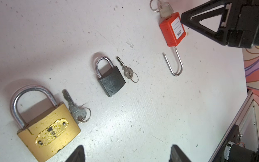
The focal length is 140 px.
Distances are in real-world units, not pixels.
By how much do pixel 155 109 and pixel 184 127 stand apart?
0.104m

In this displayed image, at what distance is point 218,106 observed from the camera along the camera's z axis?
1.351 ft

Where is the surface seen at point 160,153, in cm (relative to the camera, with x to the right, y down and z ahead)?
(5.9, 12.8, 27.4)

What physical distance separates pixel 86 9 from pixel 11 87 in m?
0.119

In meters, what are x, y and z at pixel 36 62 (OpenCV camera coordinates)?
(-0.101, -0.019, 0.148)

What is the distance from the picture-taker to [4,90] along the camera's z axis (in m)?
0.135

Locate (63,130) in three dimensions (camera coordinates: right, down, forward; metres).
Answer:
(-0.072, 0.050, 0.153)

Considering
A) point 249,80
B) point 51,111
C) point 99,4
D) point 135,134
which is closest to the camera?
point 51,111

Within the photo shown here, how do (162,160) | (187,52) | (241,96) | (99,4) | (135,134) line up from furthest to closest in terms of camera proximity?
1. (241,96)
2. (187,52)
3. (162,160)
4. (135,134)
5. (99,4)

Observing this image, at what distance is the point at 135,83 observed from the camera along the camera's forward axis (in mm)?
230

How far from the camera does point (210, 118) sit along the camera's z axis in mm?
385

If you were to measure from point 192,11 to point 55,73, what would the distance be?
0.724 ft

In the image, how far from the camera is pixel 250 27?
0.553 feet

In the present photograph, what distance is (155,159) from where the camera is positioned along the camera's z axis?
0.875ft

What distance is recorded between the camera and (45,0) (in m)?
0.150

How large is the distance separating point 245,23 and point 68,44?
21.8 centimetres

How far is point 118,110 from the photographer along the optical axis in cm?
21.4

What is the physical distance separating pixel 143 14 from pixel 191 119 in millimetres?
245

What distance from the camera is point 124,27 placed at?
0.213 m

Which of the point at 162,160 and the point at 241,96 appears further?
the point at 241,96

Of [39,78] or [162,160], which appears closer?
[39,78]

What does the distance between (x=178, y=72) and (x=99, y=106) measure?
184 millimetres

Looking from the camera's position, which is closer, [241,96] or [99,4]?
[99,4]
